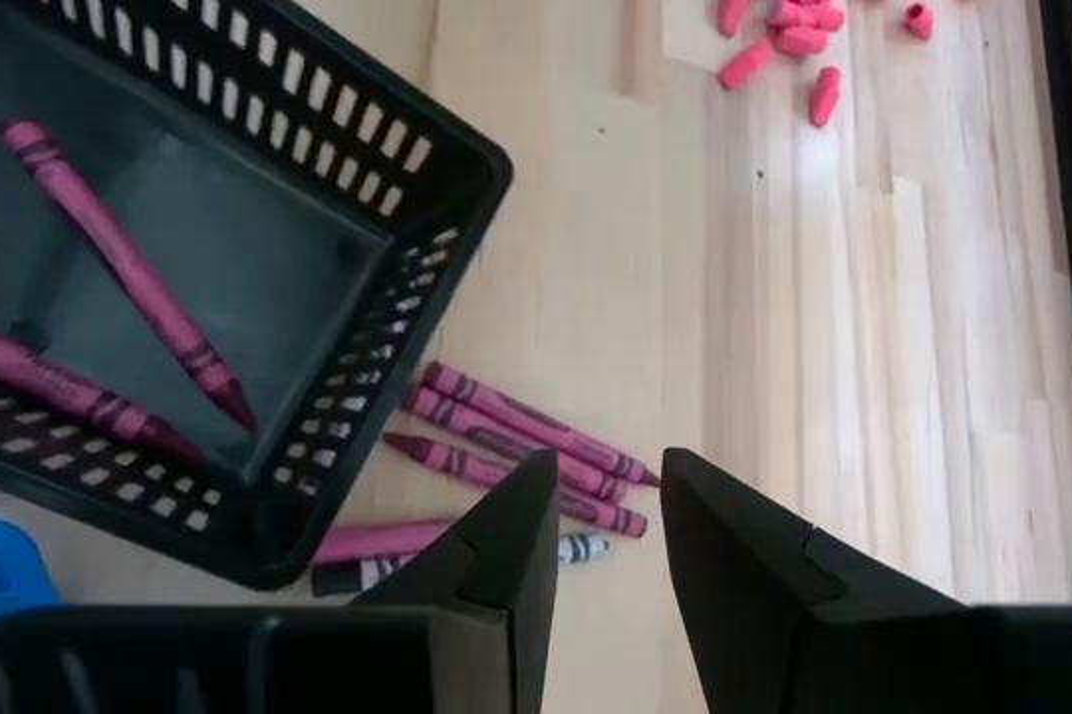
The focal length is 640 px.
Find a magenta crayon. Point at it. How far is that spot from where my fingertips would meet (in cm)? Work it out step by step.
Where the fingertips would meet: pixel (621, 471), depth ≈ 10.9 cm
Magenta crayon: pixel (36, 149), depth ≈ 15.6 cm
Ahead = object depth − fingertip depth = 15.6 − 10.9 = 4.7 cm
Right of the fingertips ≈ -13.9 cm
Down from the fingertips ≈ -7.1 cm
Distance = √(ahead² + right² + down²) = √(4.7² + (-13.9)² + (-7.1)²) = 16.3 cm
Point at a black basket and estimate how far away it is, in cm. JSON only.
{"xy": [386, 171], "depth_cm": 17.3}
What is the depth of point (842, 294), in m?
0.289
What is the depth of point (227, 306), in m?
0.174
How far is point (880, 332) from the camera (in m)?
0.298
